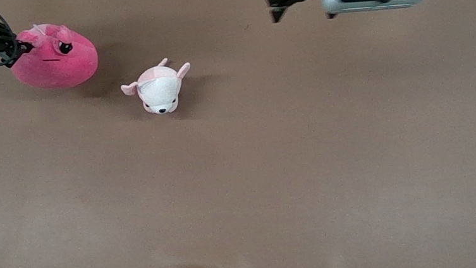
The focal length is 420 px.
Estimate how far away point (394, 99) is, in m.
1.11
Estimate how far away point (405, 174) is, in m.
1.04
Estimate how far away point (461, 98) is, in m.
1.11
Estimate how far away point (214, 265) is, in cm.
96.5
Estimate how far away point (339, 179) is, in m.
1.04
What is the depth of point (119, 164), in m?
1.06
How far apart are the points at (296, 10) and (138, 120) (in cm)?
55.2
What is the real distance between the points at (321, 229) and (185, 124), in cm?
41.9
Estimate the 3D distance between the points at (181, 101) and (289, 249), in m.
0.45
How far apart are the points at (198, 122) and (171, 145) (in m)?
0.09
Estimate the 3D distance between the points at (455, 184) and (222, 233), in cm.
58.9
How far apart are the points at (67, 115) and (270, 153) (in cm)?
54.4
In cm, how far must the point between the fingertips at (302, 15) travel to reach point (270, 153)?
52.5
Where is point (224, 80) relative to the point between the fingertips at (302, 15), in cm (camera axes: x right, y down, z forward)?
-8.1, 9.6, 51.6
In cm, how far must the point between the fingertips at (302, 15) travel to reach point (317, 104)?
53.4
